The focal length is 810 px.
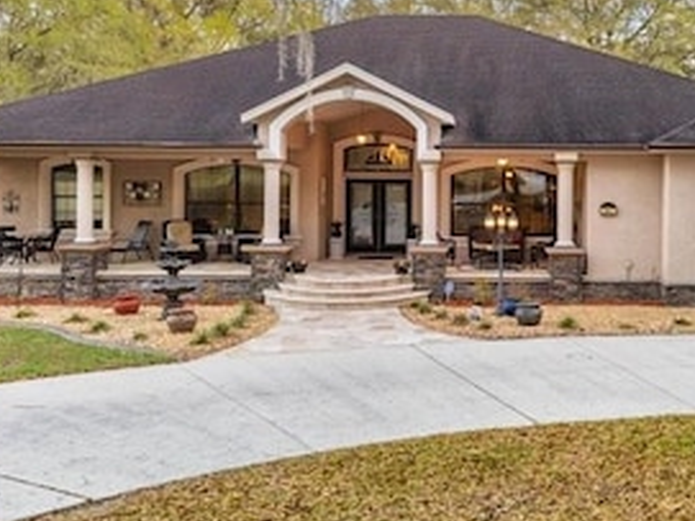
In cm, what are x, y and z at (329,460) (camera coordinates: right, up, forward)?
(-9, -152, 647)

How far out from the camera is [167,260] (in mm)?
14557

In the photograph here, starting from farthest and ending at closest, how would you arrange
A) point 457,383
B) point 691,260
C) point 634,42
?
point 634,42, point 691,260, point 457,383

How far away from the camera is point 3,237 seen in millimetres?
17075

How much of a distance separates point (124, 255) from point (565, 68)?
1028cm

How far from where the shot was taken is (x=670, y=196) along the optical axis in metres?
13.7

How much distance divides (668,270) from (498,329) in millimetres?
4008

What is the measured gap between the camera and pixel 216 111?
17177 millimetres

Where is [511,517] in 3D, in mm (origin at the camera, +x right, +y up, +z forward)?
(987, -1506, 4806)

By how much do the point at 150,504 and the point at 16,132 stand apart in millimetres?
12788

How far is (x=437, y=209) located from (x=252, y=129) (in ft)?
12.9

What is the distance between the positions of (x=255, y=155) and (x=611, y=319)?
7.43 metres

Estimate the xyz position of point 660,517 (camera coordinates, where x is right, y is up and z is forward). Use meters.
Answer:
(1.79, -1.47, 4.50)

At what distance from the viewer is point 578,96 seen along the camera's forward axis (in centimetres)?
1618

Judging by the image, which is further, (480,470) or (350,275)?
(350,275)

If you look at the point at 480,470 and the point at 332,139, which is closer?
the point at 480,470

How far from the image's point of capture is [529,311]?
11963mm

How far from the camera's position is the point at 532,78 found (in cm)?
1714

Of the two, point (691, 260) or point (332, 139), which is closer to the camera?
point (691, 260)

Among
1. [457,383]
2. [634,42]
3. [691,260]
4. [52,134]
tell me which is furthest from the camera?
[634,42]

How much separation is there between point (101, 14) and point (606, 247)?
605 inches

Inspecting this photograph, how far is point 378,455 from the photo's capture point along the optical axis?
649cm

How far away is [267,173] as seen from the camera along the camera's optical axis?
51.2ft
